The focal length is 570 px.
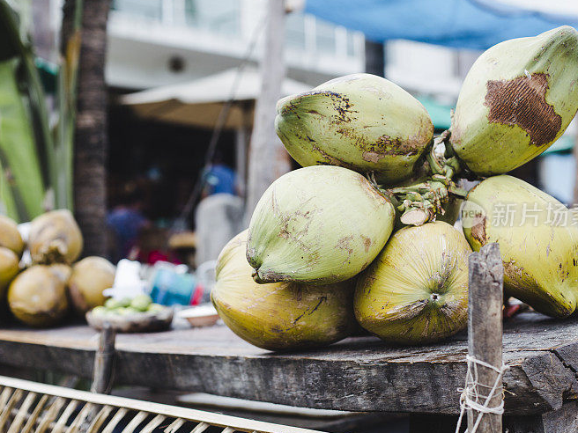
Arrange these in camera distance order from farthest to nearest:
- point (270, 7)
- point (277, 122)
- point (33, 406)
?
point (270, 7), point (33, 406), point (277, 122)

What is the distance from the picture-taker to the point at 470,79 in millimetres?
1306

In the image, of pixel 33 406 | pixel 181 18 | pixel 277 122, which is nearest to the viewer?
pixel 277 122

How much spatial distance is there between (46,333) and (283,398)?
4.89 ft

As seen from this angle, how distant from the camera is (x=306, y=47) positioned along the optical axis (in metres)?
11.3

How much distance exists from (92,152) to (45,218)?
95cm

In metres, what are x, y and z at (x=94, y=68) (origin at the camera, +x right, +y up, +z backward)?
(-1.21, 0.92, -3.57)

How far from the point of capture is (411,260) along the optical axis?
3.66 ft

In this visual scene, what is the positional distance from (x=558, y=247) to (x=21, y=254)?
2.42m

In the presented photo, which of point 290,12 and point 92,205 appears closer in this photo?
point 92,205

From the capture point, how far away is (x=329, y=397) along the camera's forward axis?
3.86ft

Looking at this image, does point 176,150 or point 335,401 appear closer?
point 335,401

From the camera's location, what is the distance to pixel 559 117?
1239 millimetres

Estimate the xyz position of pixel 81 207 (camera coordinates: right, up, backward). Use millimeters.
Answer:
(-1294, 58, -3588)

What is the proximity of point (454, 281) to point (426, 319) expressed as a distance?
0.09m

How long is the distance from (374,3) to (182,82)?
542cm

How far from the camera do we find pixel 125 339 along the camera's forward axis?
2.07 m

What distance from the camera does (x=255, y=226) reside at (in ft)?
3.77

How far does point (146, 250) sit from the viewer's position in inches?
306

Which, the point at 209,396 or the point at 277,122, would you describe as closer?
the point at 277,122

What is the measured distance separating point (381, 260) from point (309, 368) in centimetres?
28

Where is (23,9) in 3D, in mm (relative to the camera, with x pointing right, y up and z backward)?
(-1925, 1505, -4173)

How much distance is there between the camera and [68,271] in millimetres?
2656
